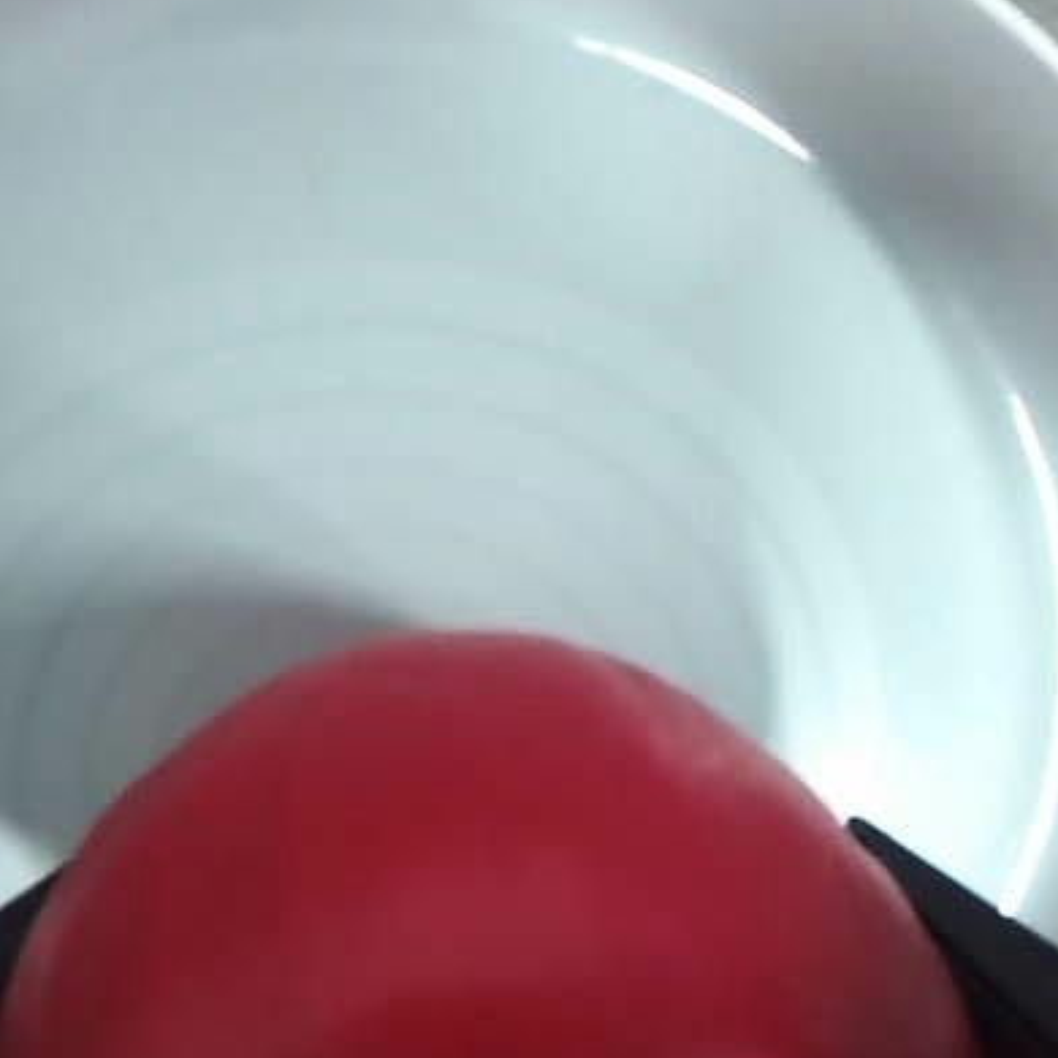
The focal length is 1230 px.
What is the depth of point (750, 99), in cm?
11.0
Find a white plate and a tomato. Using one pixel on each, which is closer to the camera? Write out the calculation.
White plate: pixel (139, 313), depth ≈ 11.4 cm
Tomato: pixel (465, 929), depth ≈ 6.9 cm
Depths: 6.9 < 11.4
Closer: tomato
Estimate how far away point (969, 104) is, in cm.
10.5
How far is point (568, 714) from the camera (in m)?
0.080
